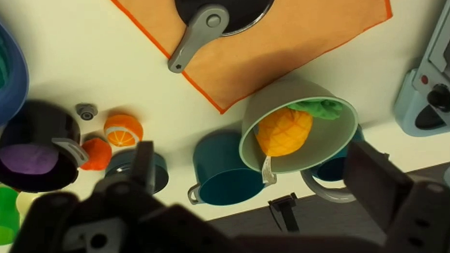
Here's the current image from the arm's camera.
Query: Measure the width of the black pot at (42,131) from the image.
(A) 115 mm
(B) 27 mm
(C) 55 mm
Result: (A) 115 mm
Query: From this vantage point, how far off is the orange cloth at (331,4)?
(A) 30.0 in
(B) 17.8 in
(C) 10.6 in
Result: (B) 17.8 in
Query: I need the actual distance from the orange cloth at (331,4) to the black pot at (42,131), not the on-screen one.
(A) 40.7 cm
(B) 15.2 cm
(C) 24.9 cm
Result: (A) 40.7 cm
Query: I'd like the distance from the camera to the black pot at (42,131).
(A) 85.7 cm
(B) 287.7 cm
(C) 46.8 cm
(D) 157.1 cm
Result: (C) 46.8 cm
